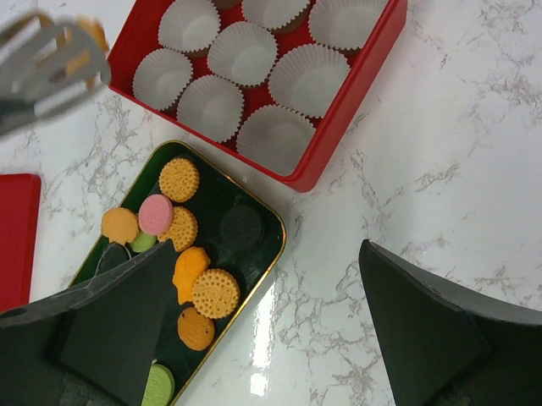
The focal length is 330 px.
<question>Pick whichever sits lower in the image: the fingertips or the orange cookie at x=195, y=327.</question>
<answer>the orange cookie at x=195, y=327</answer>
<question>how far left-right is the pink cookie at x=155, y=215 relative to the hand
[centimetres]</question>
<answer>left 12 centimeters</answer>
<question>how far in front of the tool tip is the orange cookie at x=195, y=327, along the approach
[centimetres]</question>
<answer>approx. 4 centimeters</answer>
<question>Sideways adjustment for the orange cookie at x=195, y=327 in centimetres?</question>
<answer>left 7 centimeters</answer>
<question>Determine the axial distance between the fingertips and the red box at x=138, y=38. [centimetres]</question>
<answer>approx. 29 centimeters</answer>
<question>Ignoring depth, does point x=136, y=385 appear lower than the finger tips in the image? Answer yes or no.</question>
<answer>yes</answer>
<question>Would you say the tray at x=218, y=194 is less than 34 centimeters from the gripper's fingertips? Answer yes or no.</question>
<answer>yes</answer>
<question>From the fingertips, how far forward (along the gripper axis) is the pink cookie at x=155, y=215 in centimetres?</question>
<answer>approx. 14 centimeters</answer>
